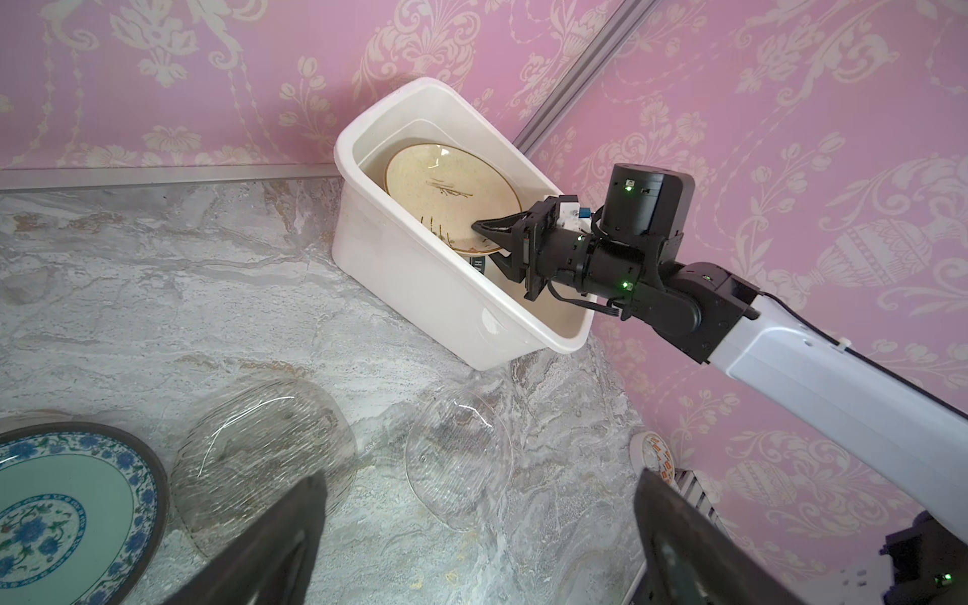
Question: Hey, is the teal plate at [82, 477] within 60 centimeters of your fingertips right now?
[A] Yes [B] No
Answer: A

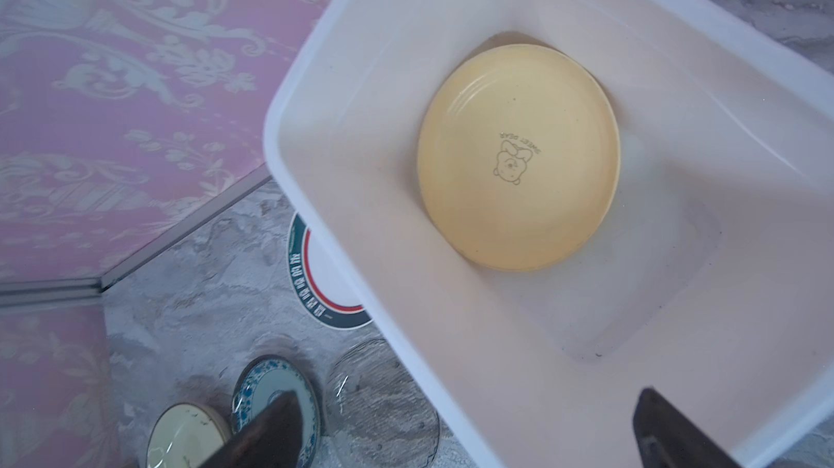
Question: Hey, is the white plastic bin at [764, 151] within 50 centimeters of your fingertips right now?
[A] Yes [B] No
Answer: A

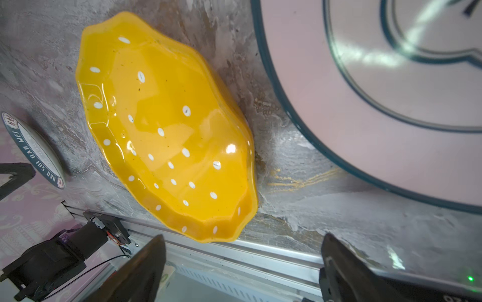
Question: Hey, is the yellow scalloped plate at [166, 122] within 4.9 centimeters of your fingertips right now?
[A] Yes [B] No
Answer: B

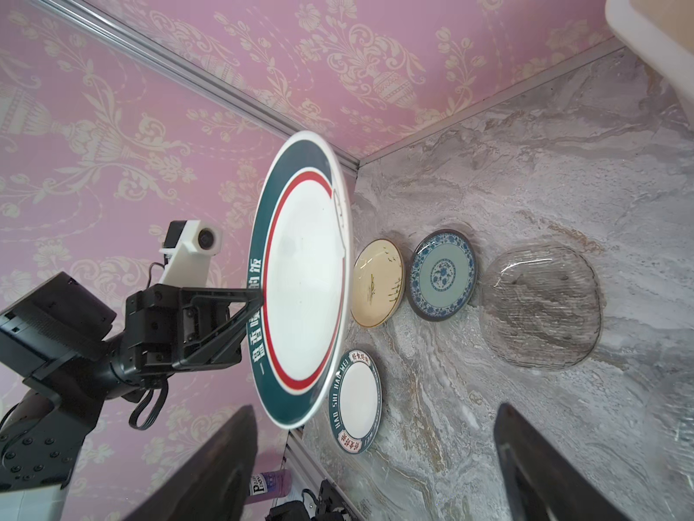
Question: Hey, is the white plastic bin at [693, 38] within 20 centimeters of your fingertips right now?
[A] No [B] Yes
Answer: A

